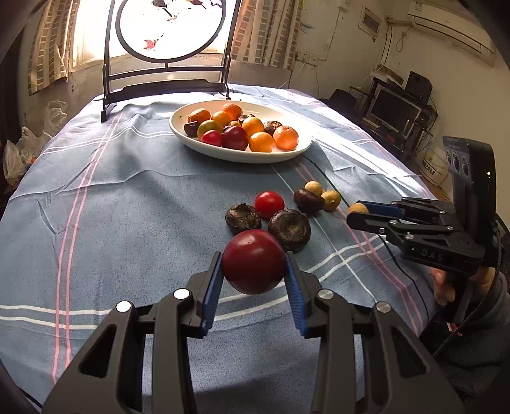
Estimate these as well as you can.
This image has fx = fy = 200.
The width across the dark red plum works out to four centimetres.
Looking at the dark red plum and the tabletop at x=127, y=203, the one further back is the tabletop.
